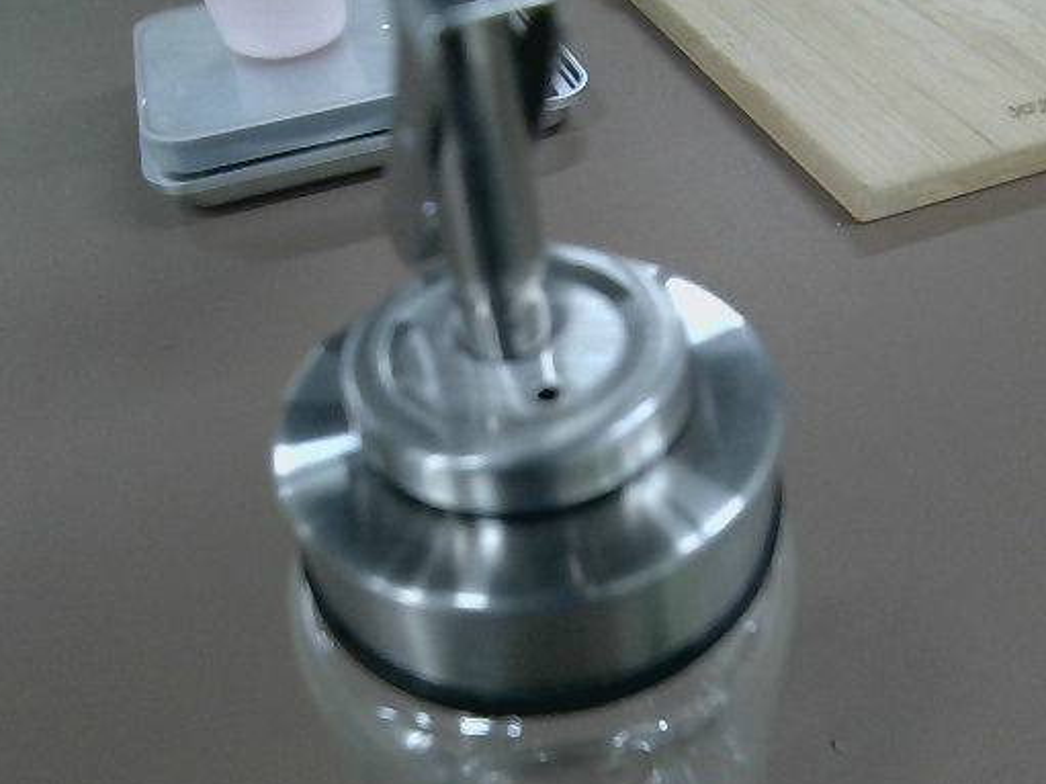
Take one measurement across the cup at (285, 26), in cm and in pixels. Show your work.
Real size ≈ 5.4 cm
Edge pixels: (218, 26), (342, 26)
Size in pixels = 342 - 218 = 124 px
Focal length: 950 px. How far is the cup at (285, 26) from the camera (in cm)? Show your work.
Depth = focal length × real size / size in pixels = 950 × 5.4 / 124 = 41.4 cm
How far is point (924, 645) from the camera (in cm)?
25.8
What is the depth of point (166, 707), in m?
0.259
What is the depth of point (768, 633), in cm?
23.7
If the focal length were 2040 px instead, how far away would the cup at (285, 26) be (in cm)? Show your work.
Depth = focal length × real size / size in pixels = 2040 × 5.4 / 124 = 88.8 cm
